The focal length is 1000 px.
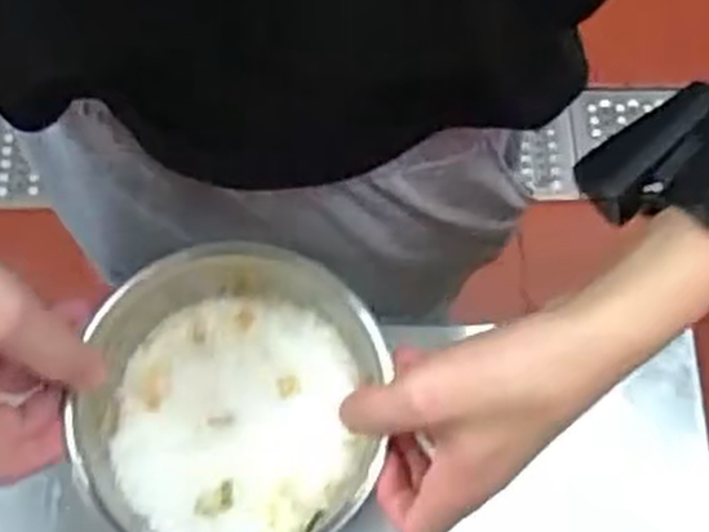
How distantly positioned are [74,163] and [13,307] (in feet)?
0.893

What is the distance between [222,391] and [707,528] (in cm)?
31.5

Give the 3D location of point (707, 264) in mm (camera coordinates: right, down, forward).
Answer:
(135, -1, 381)

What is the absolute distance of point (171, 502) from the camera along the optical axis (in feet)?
1.731

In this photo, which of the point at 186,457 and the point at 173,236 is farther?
the point at 173,236

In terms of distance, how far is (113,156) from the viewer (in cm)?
64.7

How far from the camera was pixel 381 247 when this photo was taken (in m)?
0.729

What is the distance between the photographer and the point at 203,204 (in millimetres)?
701

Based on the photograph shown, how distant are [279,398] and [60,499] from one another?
0.533ft

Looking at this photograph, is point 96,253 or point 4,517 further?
point 96,253

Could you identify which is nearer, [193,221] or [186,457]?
[186,457]

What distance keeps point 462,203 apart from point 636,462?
21.2 cm

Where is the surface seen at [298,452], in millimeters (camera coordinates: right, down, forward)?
(-29, 98, 534)

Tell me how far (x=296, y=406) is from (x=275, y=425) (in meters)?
0.015

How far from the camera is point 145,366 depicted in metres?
0.557

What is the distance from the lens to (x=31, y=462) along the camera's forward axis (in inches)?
18.65

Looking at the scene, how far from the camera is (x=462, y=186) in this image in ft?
2.289

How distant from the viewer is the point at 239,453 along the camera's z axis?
53.9 centimetres

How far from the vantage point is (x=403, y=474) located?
480 millimetres

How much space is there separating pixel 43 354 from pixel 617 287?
0.244 m

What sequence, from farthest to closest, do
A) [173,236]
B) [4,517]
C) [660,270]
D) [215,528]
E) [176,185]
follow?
[173,236] → [176,185] → [4,517] → [215,528] → [660,270]

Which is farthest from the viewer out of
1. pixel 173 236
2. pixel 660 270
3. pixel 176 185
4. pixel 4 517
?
pixel 173 236

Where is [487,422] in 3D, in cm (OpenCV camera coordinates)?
(5.4, 6.3, 40.8)
